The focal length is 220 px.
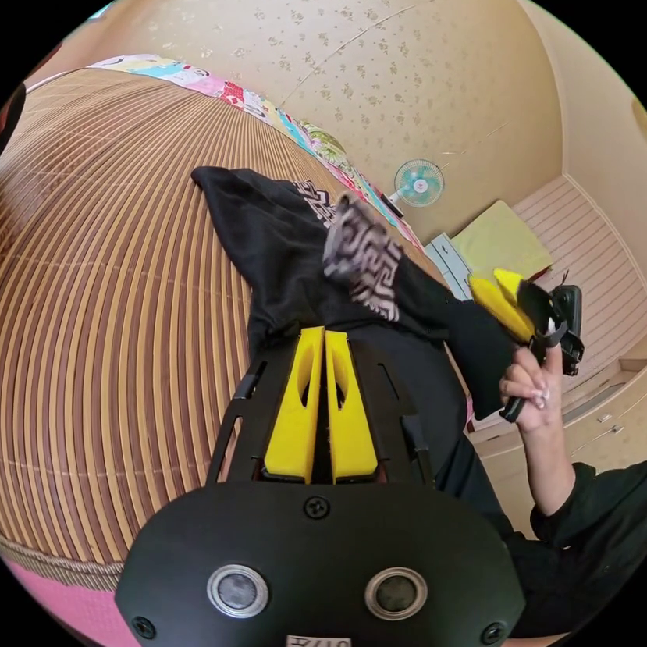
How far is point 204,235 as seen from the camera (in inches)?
6.93

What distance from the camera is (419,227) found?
2.435 m

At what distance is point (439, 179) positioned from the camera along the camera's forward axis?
146.0cm

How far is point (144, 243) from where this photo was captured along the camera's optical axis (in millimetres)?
127

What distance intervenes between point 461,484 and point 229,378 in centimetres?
60.1

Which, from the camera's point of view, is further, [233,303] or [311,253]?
[311,253]

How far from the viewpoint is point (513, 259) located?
6.583ft

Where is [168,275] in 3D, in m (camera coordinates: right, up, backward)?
(-0.110, 0.035, -0.133)

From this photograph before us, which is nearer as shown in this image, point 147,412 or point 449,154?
point 147,412

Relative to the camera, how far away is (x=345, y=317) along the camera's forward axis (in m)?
0.238

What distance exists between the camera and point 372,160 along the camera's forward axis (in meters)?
1.597

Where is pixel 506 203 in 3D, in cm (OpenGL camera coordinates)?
(255.5, 174.6, -217.5)

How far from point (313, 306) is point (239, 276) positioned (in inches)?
2.93

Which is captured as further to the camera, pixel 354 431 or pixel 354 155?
pixel 354 155

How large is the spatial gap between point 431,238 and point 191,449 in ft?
10.547

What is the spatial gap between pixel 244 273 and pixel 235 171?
187 millimetres

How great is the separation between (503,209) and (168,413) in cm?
355.2

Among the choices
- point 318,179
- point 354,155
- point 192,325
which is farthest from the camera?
point 354,155

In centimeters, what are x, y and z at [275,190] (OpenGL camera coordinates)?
(-7.2, 19.5, -28.8)

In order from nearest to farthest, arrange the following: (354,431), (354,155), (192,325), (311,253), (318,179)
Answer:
(354,431) < (192,325) < (311,253) < (318,179) < (354,155)

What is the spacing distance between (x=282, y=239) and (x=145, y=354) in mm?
180

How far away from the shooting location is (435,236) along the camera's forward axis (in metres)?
2.621

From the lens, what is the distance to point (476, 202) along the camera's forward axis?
216.9 cm
